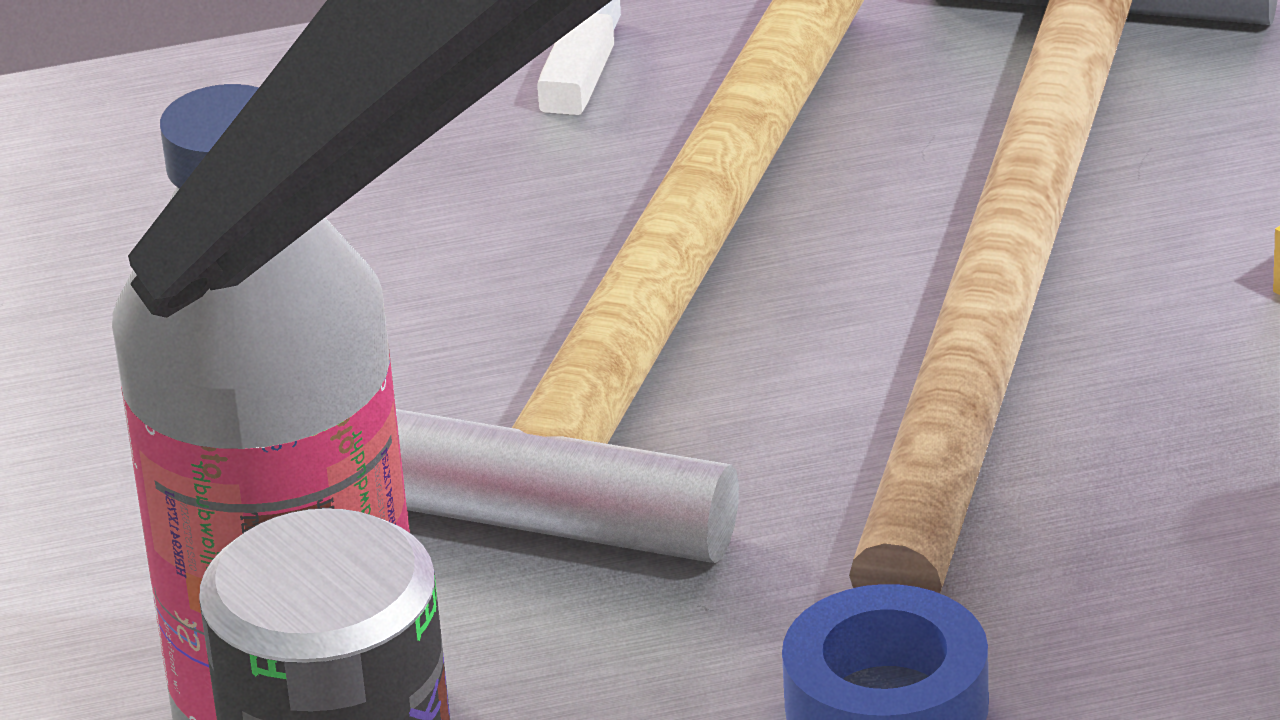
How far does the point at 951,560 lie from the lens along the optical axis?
4.022 ft

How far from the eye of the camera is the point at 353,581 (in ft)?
3.34

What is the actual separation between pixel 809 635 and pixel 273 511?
15.0 centimetres

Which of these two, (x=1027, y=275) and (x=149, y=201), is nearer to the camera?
(x=1027, y=275)

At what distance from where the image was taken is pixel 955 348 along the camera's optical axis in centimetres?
126.1

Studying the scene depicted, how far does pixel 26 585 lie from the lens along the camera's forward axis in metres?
1.24

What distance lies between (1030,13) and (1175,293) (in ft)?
0.53

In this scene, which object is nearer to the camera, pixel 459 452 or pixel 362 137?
pixel 362 137

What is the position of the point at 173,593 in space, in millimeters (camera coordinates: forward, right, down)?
(1142, -117, 59)

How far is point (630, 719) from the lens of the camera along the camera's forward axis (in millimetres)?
1180

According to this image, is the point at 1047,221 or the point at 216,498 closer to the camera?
the point at 216,498

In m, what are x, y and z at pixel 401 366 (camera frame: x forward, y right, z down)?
(1.313, -0.069, 0.002)

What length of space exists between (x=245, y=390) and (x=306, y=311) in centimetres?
2.4

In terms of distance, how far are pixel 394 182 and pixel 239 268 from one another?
61.3cm

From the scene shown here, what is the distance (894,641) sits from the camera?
46.71 inches

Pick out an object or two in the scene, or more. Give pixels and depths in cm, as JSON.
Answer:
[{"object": "hammer", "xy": [627, 335], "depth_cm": 127.9}]

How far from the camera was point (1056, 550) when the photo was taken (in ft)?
4.03

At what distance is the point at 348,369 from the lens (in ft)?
3.62
